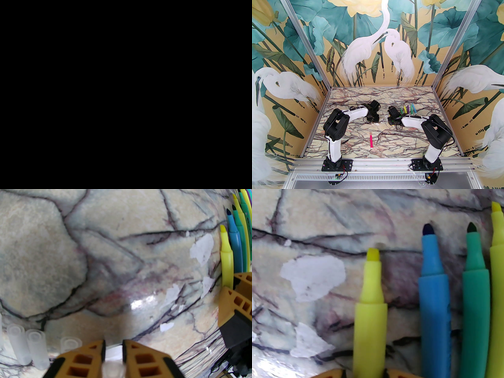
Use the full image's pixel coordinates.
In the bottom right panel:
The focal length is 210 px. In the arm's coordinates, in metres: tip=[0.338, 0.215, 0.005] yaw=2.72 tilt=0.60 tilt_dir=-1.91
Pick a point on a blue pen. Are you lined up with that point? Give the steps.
Blue pen: at (434, 300)
Where the gripper would land if it went straight down: (370, 361)
Offset right in the image ≈ 0.029 m
Offset up in the image ≈ 0.030 m
Image right, in the arm's axes = (cos(yaw), sin(yaw)) = (cos(2.72), sin(2.72)) = (-0.912, 0.409)
Image up, in the arm's axes = (-sin(yaw), cos(yaw)) = (-0.409, -0.912)
Move = offset right × image right + offset up × image up = 0.029 × (-0.912, 0.409) + 0.030 × (-0.409, -0.912) = (-0.039, -0.015) m
Goal = tip + move = (0.338, 0.215) + (-0.039, -0.015) = (0.299, 0.200) m
Distance to move = √((-0.039)² + (-0.015)²) = 0.042 m
Lined up (within 0.02 m)? 0.042 ≥ 0.02, so no
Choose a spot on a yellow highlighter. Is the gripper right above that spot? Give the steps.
Yellow highlighter: at (370, 315)
Where the gripper would land if it went straight down: (370, 361)
Offset right in the image ≈ 0.000 m
Offset up in the image ≈ 0.024 m
Image right, in the arm's axes = (cos(yaw), sin(yaw)) = (cos(2.72), sin(2.72)) = (-0.912, 0.409)
Image up, in the arm's axes = (-sin(yaw), cos(yaw)) = (-0.409, -0.912)
Move = offset right × image right + offset up × image up = 0.000 × (-0.912, 0.409) + 0.024 × (-0.409, -0.912) = (-0.010, -0.022) m
Goal = tip + move = (0.338, 0.215) + (-0.010, -0.022) = (0.328, 0.193) m
Distance to move = √((-0.010)² + (-0.022)²) = 0.024 m
Lined up (within 0.02 m)? 0.024 ≥ 0.02, so no
